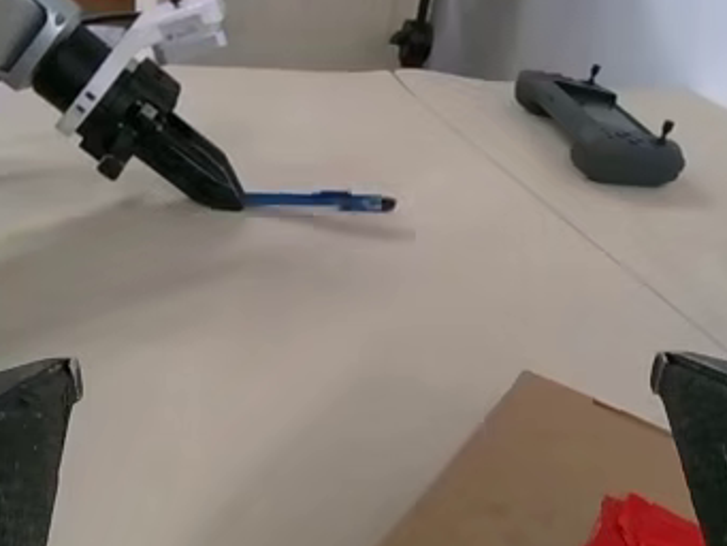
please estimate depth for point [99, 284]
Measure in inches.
The depth is 16 in.
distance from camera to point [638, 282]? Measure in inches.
About 20 in.
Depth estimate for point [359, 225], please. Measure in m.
Roughly 0.53 m from the viewpoint.
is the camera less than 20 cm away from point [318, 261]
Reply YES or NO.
NO
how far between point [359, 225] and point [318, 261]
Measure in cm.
The distance is about 6 cm.
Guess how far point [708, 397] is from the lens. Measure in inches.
That's 4 in.
